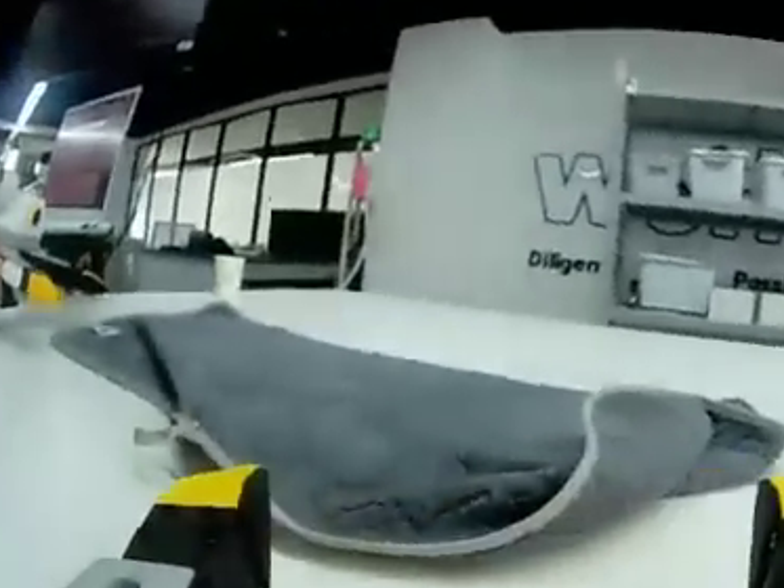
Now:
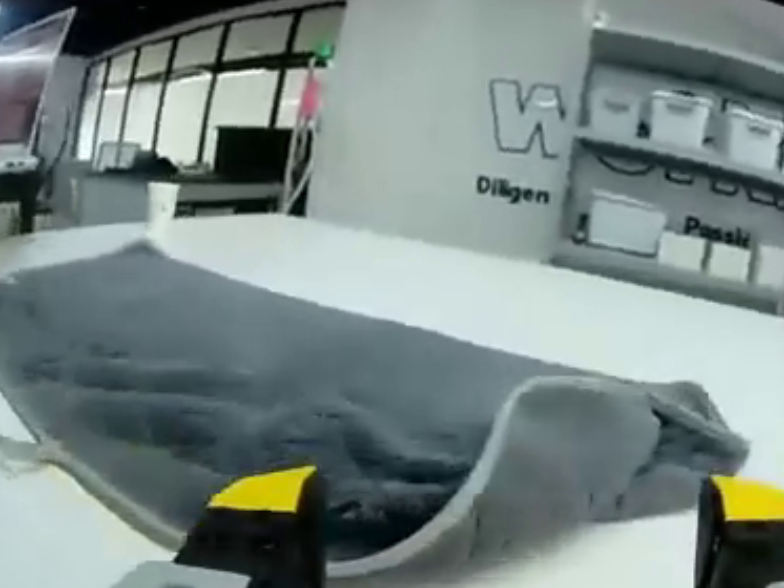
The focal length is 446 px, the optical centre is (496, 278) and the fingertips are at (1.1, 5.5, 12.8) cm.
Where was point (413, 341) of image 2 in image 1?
[483, 379]
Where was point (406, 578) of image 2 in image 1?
[512, 553]
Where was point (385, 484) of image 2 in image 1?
[504, 475]
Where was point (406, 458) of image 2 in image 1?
[509, 457]
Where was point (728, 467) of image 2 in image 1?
[771, 449]
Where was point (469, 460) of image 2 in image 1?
[571, 454]
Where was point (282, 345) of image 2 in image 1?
[367, 384]
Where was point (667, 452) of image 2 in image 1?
[719, 441]
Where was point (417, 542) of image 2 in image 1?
[532, 522]
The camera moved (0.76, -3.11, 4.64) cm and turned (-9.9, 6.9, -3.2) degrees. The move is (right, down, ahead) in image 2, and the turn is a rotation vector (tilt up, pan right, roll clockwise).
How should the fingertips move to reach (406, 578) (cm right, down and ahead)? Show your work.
Same point in image 1: (512, 553)
Lens distortion: too large to triangulate
Estimated depth ~ 14.2 cm
Right of the camera ~ -3.5 cm
Down from the camera ~ 11.7 cm
From the fingertips = (right, down, depth) - fingertips = (-3.5, 11.7, 14.2) - (1.1, 5.5, 12.8) = (-4.6, 6.2, 1.4) cm
Would the fingertips close on that exact spot? no
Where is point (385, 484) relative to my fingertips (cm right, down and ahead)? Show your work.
Same point in image 1: (504, 475)
Lens distortion: noticeable, but triangulation still works here
With the camera's turn undone = (504, 475) rotated by (9.9, -6.9, 3.2) degrees = (443, 388)
Parallax in y = 388 - 484 = -96 px
Pixels from centre = 388 - 278 = 110 px
Depth = (focal length * move down - pixels from centre * move ahead) / parallax = (446 * (-3.11) - 110 * 4.64) / (-96) = (-1387.06 - 510.4) / (-96) = -1897.46 / (-96) = 19.8 cm
Right of the camera ~ -5.5 cm
Down from the camera ~ 10.2 cm
From the fingertips = (right, down, depth) - fingertips = (-5.5, 10.2, 19.8) - (1.1, 5.5, 12.8) = (-6.6, 4.7, 7.0) cm
Would the fingertips close on that exact spot? no
